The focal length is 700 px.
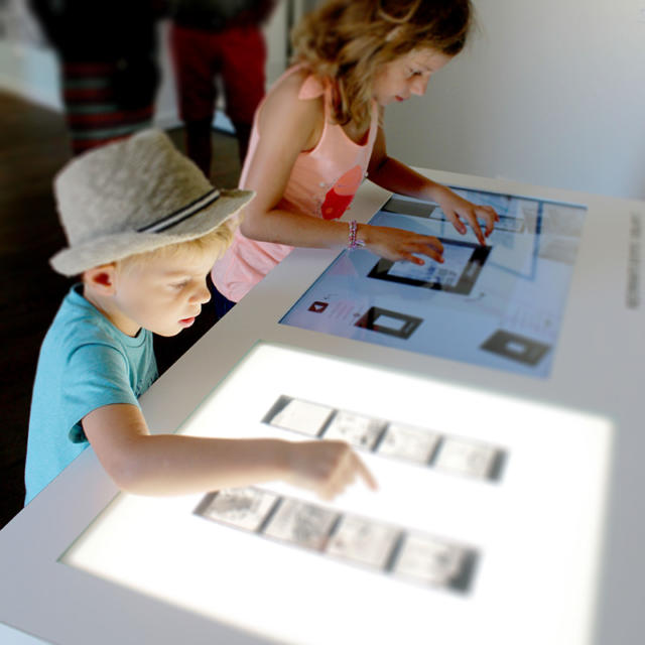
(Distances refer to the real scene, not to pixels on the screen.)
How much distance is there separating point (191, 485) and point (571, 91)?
31.6 inches

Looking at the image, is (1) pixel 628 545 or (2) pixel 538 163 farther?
(2) pixel 538 163

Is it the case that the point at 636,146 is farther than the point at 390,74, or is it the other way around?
the point at 636,146

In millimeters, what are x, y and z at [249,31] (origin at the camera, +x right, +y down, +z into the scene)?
(-75, -300, 722)

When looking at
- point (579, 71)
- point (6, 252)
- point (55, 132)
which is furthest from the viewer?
point (6, 252)

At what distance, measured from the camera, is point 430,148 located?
3.74 ft

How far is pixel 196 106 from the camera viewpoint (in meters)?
0.72

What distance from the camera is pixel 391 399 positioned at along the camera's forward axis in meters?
0.82

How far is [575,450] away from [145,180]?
528 mm

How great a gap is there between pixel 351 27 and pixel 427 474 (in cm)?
49

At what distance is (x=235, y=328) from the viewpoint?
0.96 metres

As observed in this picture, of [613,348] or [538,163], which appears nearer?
[613,348]

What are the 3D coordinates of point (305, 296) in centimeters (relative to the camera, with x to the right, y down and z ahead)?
(-2, -4, 105)

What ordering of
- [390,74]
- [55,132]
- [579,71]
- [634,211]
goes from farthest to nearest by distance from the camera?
[634,211], [579,71], [390,74], [55,132]

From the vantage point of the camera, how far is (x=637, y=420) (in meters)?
0.81

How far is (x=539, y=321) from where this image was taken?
0.98m

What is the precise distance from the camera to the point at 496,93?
41.8 inches

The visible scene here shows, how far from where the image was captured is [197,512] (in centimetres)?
68

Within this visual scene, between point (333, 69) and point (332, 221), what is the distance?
1.13ft

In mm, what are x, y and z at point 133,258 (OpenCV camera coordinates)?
(-189, -64, 699)

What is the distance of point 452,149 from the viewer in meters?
1.14

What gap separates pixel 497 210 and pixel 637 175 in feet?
0.76

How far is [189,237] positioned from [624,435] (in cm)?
53
